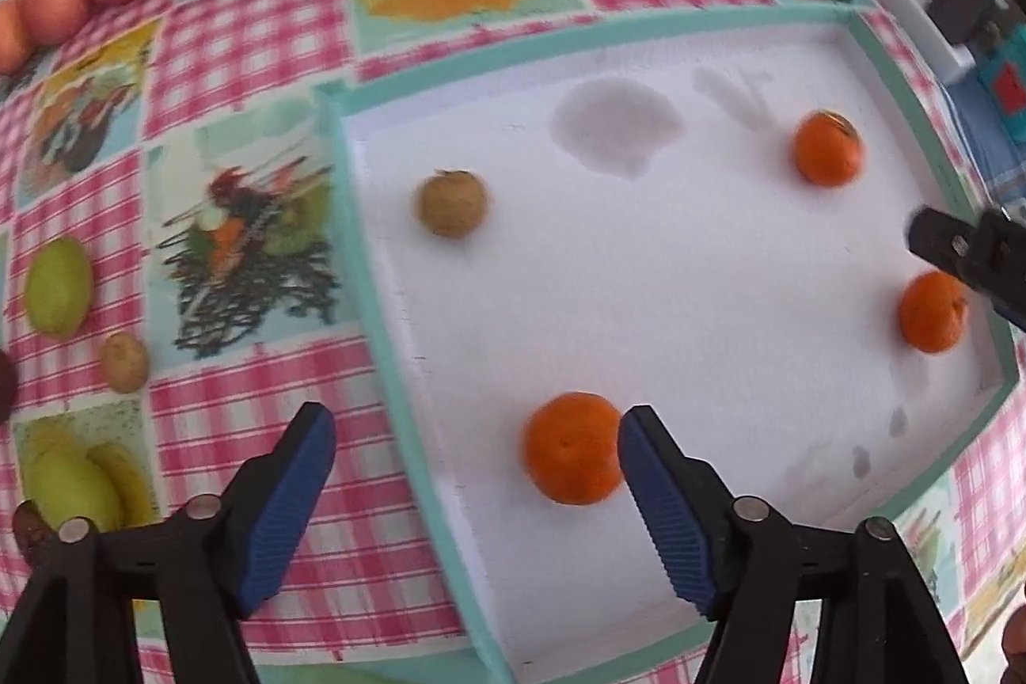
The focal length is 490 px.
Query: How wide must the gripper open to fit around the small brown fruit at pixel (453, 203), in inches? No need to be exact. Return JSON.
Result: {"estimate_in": 1}
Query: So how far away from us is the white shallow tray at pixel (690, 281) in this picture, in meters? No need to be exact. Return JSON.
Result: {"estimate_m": 0.17}
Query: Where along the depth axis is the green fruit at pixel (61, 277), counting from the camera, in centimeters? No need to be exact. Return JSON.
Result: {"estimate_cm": 16}
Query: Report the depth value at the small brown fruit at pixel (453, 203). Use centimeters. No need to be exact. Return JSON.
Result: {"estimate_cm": 16}
